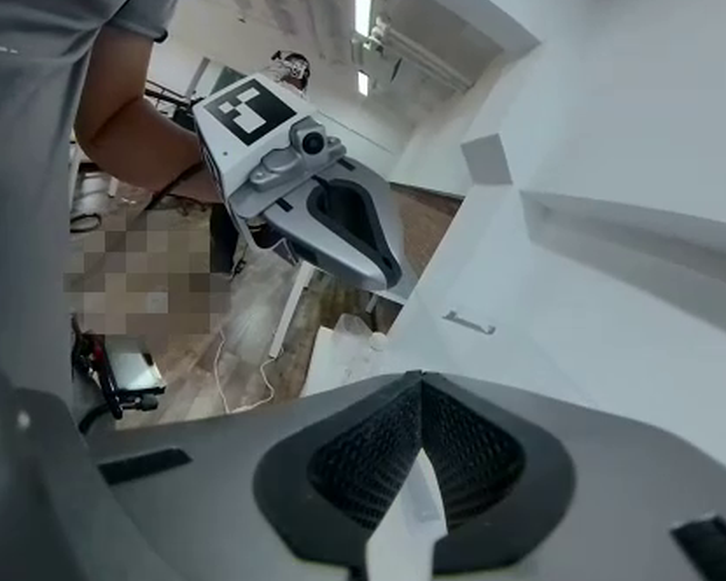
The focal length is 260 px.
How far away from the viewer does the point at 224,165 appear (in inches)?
6.66

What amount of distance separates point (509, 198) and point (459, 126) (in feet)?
5.36

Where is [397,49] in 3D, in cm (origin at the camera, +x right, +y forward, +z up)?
(25.8, 216.4, 257.3)

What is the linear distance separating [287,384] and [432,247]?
1315 millimetres

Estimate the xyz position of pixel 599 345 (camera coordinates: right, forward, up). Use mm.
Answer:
(571, 498, -159)

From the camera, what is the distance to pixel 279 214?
0.617 feet

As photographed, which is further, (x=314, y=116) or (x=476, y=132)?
(x=476, y=132)

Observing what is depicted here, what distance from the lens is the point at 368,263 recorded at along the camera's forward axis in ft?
0.58

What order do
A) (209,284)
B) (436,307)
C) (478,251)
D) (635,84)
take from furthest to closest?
(209,284), (436,307), (478,251), (635,84)

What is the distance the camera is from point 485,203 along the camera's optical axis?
0.95 metres

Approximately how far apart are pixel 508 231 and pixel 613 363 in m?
0.57

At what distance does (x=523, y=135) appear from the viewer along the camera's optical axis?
710mm

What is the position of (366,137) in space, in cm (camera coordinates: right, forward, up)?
(-2.4, 478.1, 302.6)

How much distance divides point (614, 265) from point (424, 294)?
78.5 centimetres

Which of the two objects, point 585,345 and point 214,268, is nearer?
point 585,345

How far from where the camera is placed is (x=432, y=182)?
2028 millimetres

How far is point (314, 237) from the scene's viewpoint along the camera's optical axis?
18.2 centimetres

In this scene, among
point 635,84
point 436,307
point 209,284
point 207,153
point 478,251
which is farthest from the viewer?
point 209,284

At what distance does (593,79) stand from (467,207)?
2.412 feet

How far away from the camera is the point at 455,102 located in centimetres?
250.6

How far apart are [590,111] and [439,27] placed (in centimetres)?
245.1

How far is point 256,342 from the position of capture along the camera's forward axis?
1707 millimetres
